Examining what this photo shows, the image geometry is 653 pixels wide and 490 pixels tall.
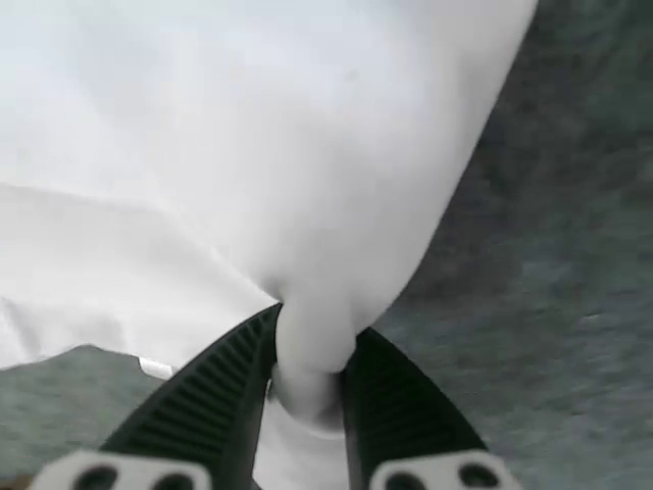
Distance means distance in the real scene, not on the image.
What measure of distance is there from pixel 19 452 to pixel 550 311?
0.865ft

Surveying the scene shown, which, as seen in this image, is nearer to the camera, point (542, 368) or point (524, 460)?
point (542, 368)

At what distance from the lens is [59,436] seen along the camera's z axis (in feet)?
0.740

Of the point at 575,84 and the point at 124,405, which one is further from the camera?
the point at 124,405

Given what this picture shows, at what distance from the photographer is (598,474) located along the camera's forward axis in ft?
0.677

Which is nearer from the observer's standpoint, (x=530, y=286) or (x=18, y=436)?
(x=530, y=286)

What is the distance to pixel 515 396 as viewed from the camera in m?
0.186

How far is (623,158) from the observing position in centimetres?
13.1

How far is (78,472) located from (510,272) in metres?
0.131

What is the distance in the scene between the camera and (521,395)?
7.29 inches

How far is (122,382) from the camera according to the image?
0.200 metres

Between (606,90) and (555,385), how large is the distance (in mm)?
113

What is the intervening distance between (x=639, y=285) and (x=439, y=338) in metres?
0.068

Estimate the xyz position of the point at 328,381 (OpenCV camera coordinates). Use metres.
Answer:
(-0.002, 0.033, 0.113)

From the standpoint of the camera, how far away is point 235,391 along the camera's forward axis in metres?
0.096

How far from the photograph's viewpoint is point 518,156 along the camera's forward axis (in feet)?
0.435

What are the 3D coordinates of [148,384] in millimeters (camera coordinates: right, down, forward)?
(-81, 60, 199)
